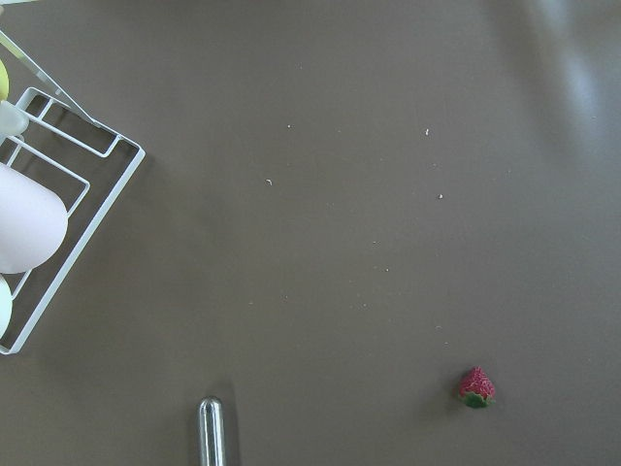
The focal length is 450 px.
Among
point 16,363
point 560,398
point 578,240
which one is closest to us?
point 16,363

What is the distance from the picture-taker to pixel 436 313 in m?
0.45

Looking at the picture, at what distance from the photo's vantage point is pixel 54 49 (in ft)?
1.53

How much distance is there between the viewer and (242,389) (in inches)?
16.67

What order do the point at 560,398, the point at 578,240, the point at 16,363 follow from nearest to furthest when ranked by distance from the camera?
the point at 16,363 → the point at 560,398 → the point at 578,240

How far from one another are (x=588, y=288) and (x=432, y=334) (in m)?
0.17

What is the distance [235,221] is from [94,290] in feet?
0.48

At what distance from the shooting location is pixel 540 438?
17.09 inches

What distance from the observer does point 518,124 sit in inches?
19.21

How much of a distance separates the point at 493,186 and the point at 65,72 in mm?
460

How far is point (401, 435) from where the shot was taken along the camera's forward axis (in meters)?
0.43

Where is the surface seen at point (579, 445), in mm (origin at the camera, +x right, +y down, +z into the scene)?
(261, 203, 435)

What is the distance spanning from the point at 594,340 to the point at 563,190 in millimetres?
156

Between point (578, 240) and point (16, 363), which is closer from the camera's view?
point (16, 363)

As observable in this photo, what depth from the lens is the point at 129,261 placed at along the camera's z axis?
437 millimetres

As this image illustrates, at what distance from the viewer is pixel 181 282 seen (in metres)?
0.44

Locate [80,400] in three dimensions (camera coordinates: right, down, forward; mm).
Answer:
(-212, 151, 412)

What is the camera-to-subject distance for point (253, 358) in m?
0.43

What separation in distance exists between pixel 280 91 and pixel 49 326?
0.32 metres

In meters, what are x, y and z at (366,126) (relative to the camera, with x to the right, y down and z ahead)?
(0.058, -0.115, 0.476)

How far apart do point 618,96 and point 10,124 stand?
585 millimetres

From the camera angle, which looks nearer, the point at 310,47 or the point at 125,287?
the point at 125,287

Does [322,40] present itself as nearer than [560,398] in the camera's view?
No
